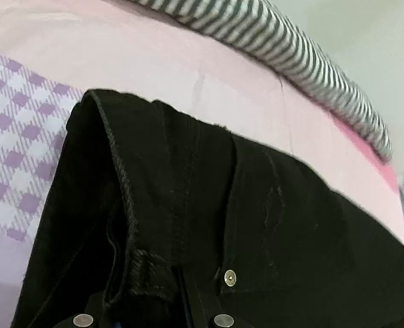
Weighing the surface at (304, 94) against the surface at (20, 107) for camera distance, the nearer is the surface at (20, 107).
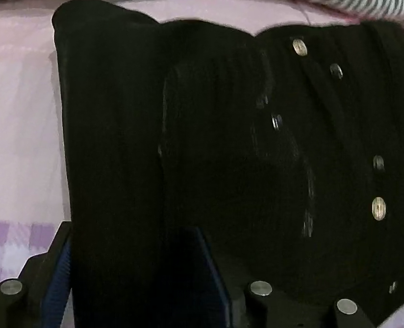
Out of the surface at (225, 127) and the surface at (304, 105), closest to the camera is the surface at (225, 127).
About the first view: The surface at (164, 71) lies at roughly 0.27 m from the camera.
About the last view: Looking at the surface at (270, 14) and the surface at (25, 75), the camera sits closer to the surface at (25, 75).
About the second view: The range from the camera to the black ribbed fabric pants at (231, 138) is 0.15 m.
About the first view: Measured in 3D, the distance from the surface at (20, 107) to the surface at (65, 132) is 0.04 m.
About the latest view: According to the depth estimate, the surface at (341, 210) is 0.15 m from the camera.
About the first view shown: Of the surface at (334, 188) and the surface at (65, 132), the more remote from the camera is the surface at (334, 188).
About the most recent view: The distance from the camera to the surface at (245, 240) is 0.13 m.
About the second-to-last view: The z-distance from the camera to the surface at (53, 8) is 0.23 m.
